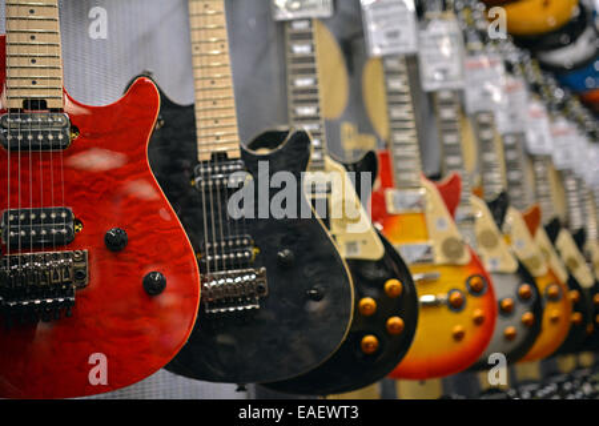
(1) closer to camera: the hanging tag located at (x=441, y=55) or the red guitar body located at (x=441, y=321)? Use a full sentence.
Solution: Of the hanging tag located at (x=441, y=55) and the red guitar body located at (x=441, y=321), the lower depth value goes to the red guitar body.
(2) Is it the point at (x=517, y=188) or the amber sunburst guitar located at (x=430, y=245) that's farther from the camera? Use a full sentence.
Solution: Of the point at (x=517, y=188) and the amber sunburst guitar located at (x=430, y=245), the one farther from the camera is the point at (x=517, y=188).
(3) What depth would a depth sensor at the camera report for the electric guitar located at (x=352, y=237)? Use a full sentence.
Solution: The distance between the lens and the electric guitar located at (x=352, y=237) is 1.8 metres.
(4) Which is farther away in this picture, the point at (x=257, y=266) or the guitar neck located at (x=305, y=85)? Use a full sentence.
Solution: Between the point at (x=257, y=266) and the guitar neck located at (x=305, y=85), the one lying at greater depth is the guitar neck located at (x=305, y=85).
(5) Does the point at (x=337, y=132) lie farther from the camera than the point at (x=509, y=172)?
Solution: no
